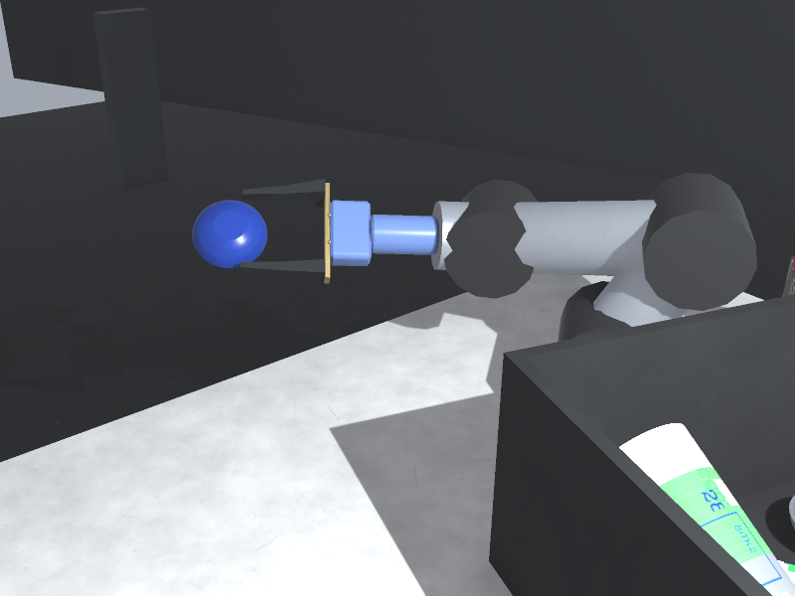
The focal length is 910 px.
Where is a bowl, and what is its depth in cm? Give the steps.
Location: (230, 233)
Opposite edges: (193, 233), (266, 233)
Size in pixels = 266 - 193 = 73 px
Actual size ~ 8.2 cm
Distance from the camera = focal length * actual size / size in pixels = 910 * 8.2 / 73 = 102.2 cm
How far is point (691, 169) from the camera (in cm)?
373.3
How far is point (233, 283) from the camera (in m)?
2.85
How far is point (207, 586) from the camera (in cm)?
80.1
